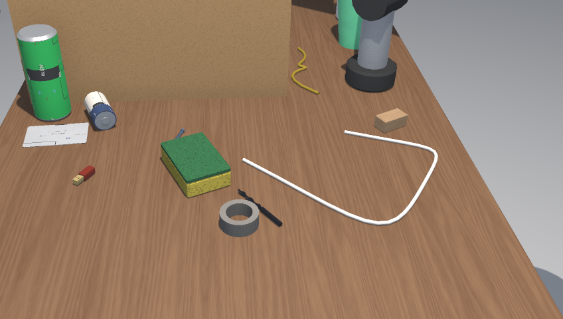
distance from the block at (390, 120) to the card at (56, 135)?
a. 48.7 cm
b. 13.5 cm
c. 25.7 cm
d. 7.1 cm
a

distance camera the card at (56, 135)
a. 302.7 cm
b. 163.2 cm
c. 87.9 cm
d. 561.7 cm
c

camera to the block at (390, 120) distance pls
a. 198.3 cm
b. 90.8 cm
b

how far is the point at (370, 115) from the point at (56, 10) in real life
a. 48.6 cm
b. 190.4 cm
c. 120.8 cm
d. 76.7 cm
a

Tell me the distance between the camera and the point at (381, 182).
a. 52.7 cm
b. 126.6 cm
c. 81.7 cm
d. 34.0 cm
c

